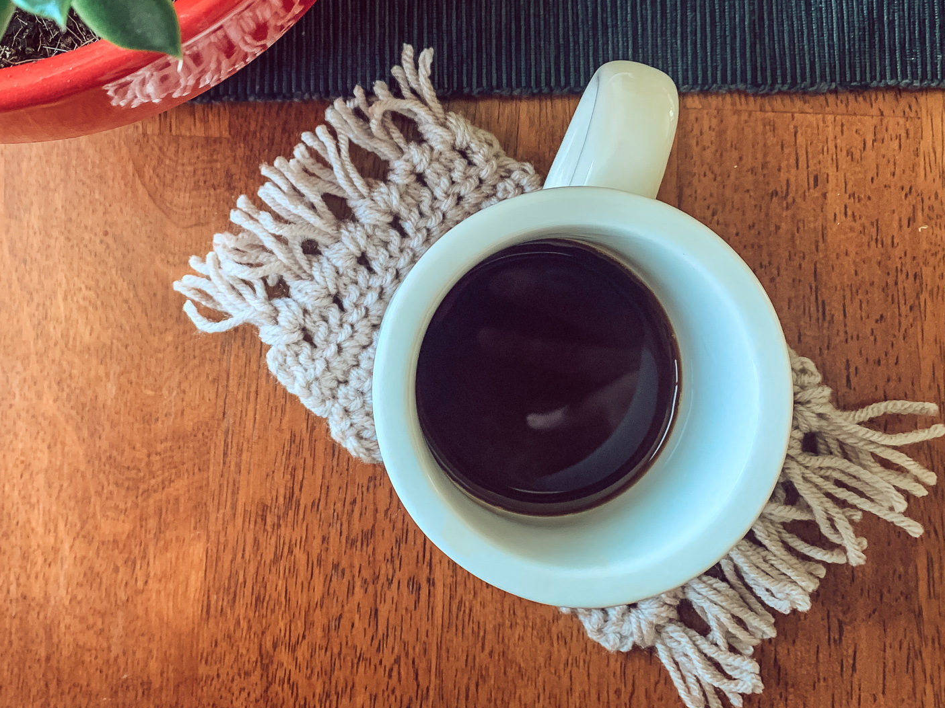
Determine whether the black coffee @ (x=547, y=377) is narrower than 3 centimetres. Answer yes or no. no
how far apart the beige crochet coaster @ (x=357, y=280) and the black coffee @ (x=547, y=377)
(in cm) Roughly 5.6 centimetres.
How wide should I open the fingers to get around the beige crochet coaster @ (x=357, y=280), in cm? Just about 8.4 centimetres.
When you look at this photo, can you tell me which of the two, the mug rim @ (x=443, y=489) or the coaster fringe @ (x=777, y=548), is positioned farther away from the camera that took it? That's the coaster fringe.
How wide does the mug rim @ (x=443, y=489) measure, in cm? I'd say 8.7 centimetres.
